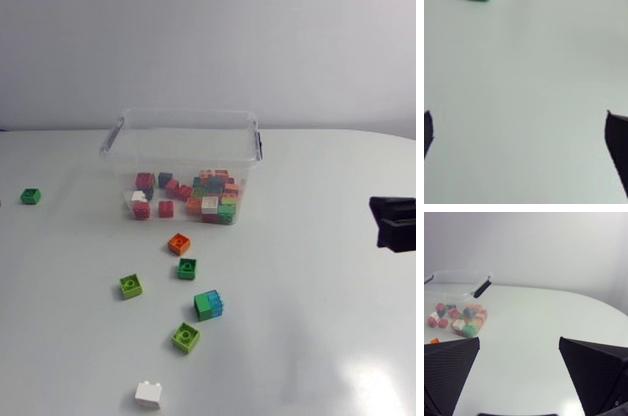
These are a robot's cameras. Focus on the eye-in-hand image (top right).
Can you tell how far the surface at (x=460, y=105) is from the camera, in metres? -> Roughly 0.308 m.
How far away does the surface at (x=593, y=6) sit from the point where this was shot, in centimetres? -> The camera is 36.2 cm from the surface at (x=593, y=6).
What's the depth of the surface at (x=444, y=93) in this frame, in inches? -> About 12.3 in.
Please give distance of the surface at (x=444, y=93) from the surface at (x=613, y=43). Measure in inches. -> It comes to 8.2 in.
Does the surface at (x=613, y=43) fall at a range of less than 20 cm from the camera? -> nope
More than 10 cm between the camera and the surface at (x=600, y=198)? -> yep
